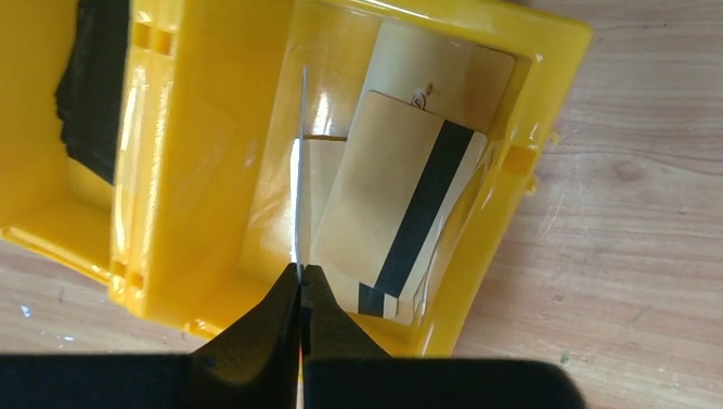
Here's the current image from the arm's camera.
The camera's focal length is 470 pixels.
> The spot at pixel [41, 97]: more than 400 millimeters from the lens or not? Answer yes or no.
no
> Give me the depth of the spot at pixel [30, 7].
205 millimeters
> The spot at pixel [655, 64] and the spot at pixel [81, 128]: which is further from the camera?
the spot at pixel [81, 128]
